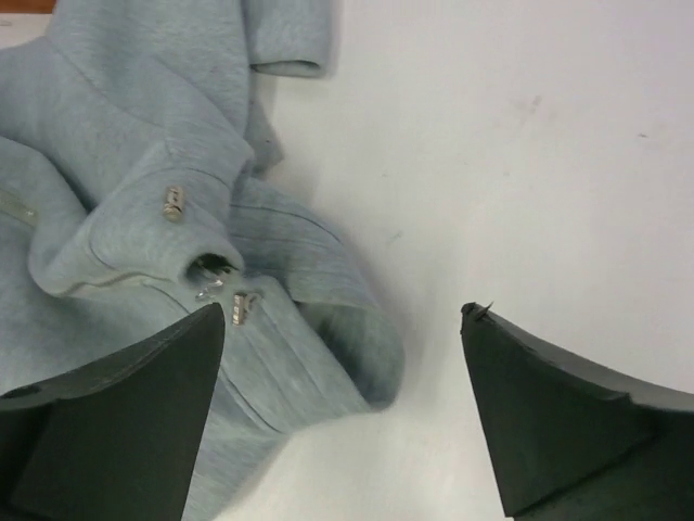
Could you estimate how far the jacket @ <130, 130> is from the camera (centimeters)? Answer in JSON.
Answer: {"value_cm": 30.9}
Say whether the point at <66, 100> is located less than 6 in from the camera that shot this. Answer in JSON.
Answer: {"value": false}
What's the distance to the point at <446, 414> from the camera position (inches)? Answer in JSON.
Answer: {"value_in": 12.4}
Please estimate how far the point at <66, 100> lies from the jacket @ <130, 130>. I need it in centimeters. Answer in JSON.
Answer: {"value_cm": 6.5}
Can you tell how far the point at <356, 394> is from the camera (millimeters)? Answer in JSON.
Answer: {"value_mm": 270}
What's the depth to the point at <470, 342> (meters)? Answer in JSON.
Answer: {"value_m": 0.140}
